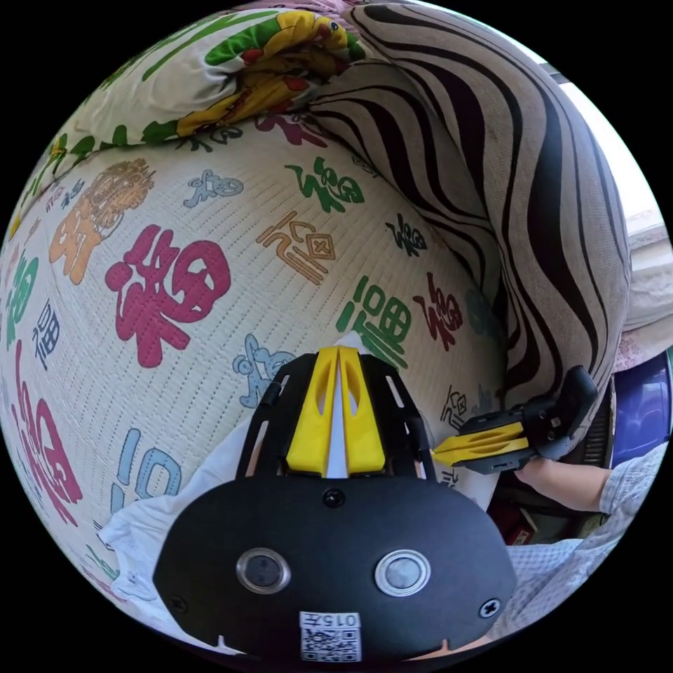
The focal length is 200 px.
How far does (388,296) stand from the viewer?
0.23 meters

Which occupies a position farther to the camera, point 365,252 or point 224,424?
point 365,252

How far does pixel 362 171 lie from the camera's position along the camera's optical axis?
0.871ft

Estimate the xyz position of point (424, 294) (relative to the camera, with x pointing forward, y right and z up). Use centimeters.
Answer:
(27.3, 12.2, 7.1)

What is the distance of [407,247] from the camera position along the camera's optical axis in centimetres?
27.5

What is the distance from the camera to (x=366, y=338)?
210 mm

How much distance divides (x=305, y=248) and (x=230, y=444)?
0.632 feet

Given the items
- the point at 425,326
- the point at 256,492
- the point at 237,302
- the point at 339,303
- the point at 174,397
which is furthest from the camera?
the point at 425,326

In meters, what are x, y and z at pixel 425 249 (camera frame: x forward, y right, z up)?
(0.299, 0.143, 0.160)

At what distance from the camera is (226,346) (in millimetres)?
139

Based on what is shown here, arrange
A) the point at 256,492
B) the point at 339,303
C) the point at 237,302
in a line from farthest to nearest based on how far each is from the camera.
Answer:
the point at 339,303
the point at 237,302
the point at 256,492

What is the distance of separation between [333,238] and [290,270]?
0.07m

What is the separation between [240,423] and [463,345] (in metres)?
0.35

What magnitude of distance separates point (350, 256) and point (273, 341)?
0.13m

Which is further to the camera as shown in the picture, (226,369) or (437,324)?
(437,324)

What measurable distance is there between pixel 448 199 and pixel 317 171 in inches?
8.60

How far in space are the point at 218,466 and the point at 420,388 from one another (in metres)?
0.23

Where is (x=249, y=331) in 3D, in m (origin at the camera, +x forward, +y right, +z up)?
(0.151, -0.076, 0.010)

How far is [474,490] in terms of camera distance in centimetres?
25.3

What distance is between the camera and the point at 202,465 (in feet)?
0.36

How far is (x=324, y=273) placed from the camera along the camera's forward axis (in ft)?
0.64

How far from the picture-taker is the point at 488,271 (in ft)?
1.06

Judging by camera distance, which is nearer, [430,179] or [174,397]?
[174,397]
